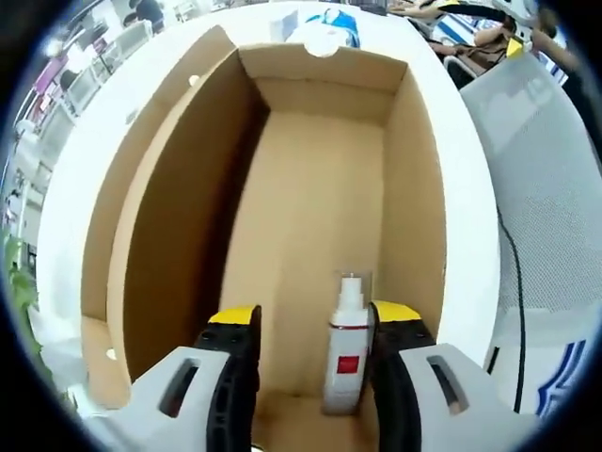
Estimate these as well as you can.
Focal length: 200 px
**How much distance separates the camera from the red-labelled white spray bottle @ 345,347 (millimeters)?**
It's roughly 113 mm from the lens.

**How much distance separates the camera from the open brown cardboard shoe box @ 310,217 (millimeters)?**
It's roughly 168 mm from the lens.

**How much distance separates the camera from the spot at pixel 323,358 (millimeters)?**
It's roughly 134 mm from the lens.

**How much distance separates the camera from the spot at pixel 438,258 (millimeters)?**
It's roughly 78 mm from the lens.

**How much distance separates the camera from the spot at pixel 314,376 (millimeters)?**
It's roughly 129 mm from the lens.

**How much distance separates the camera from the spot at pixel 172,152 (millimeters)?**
It's roughly 95 mm from the lens.

